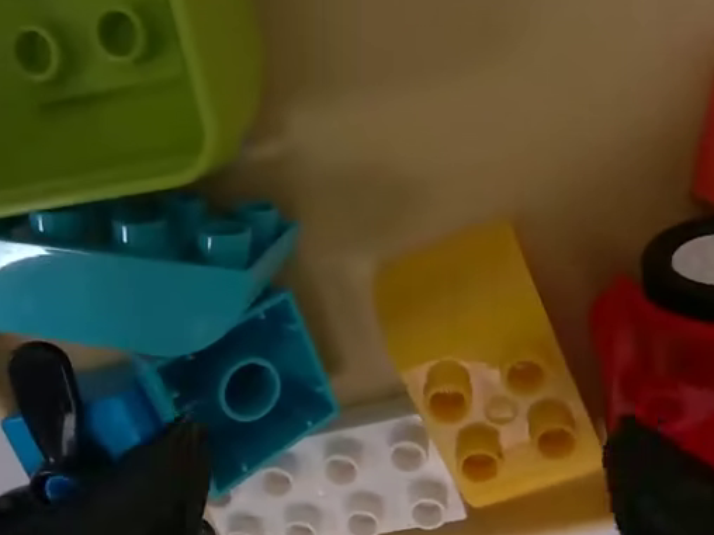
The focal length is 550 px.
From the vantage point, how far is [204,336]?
0.101 metres

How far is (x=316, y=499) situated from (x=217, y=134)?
0.320 feet

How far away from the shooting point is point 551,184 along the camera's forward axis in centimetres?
11.3

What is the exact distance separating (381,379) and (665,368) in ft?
0.208

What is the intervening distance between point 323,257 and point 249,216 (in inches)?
0.82

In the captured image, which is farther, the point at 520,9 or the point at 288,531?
the point at 288,531

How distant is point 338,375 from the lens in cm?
13.6

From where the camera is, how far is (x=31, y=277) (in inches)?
3.97

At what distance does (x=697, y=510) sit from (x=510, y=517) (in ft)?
0.273

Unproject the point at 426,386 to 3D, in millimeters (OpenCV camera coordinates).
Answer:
(14, 24, 109)

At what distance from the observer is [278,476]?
0.137 meters

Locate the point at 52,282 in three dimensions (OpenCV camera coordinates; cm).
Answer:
(-5.3, 0.3, 10.1)

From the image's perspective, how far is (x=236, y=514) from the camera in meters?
0.141

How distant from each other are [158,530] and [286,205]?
0.071 m

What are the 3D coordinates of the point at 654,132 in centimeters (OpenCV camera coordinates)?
(6.0, -2.7, 10.6)

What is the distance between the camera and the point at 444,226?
4.72 inches

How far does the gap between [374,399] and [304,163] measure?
0.059 meters

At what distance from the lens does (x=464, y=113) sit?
4.37 inches

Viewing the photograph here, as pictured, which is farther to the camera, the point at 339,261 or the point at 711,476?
the point at 339,261

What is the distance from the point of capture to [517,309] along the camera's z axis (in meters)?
0.106

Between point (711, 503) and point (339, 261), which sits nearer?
point (711, 503)

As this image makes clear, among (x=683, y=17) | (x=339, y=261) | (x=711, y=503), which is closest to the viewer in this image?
(x=711, y=503)

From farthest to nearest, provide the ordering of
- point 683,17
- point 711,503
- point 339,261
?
point 339,261 → point 683,17 → point 711,503
